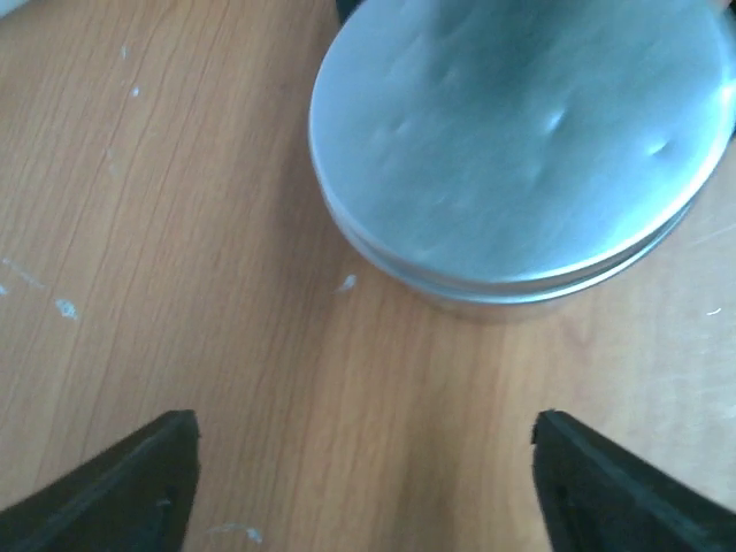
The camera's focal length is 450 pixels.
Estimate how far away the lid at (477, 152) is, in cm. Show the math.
Physical size ~ 7.7 cm
Edge pixels: (311, 152), (725, 152)
Size in pixels = 725 - 311 = 414 px
Depth = focal length * physical size / size in pixels = 450 * 7.7 / 414 = 8.4 cm
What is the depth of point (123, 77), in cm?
20.6
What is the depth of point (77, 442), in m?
0.173
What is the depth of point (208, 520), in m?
0.155
